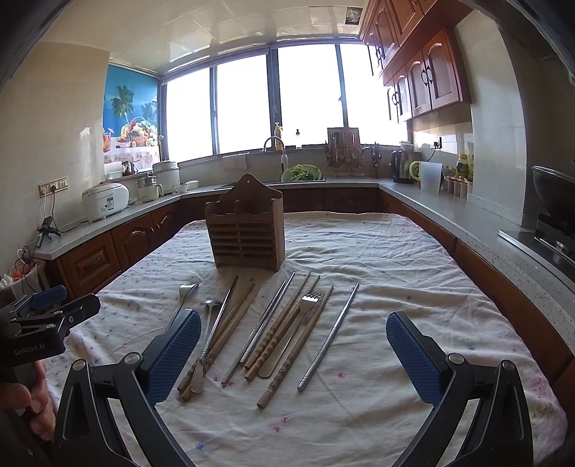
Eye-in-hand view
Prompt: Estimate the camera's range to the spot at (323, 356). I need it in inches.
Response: The spot at (323, 356) sits about 8.6 in away.

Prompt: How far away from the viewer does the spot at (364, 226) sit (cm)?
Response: The spot at (364, 226) sits about 63.6 cm away.

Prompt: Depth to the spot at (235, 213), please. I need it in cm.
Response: The depth is 40.6 cm.

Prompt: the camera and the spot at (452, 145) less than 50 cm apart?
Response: no

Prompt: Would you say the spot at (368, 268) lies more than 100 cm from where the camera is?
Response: no

